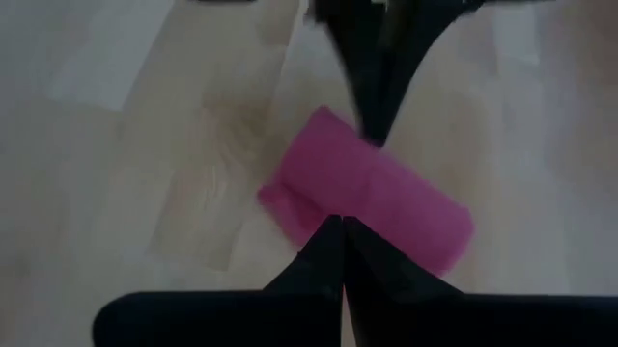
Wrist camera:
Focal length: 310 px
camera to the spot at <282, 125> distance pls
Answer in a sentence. I'd estimate 20.6 centimetres.
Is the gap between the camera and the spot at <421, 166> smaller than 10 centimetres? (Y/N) N
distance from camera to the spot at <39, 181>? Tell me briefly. Approximately 16.7 centimetres.
